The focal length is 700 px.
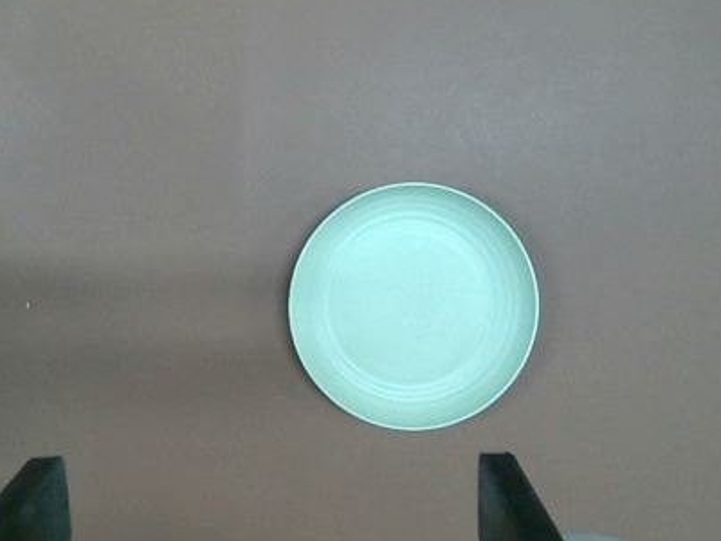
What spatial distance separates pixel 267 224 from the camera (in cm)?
64.9

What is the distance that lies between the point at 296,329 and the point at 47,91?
12.77 inches

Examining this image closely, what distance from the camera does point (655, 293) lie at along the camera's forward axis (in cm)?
66.4

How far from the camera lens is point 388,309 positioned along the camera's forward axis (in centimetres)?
65.5

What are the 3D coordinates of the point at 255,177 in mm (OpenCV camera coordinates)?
(-99, -87, 644)

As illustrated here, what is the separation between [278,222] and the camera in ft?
2.131

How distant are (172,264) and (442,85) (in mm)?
302

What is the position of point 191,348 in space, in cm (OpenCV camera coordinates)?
(-16.1, 7.4, 66.3)

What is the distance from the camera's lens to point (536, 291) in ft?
2.115

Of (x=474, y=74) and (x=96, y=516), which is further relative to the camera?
(x=96, y=516)

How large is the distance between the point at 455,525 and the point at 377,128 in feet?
1.257

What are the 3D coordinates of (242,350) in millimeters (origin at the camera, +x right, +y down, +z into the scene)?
(-113, 75, 664)

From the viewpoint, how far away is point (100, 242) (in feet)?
2.129

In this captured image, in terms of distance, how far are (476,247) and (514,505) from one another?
0.531 m

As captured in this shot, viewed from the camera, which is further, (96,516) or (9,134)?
(96,516)

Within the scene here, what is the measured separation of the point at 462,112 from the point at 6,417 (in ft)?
1.723

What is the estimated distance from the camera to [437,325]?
0.657 m

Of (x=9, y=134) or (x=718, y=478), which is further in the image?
(x=718, y=478)

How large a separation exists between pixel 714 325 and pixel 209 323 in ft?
1.543

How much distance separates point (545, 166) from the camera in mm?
647

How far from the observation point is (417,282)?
653 millimetres
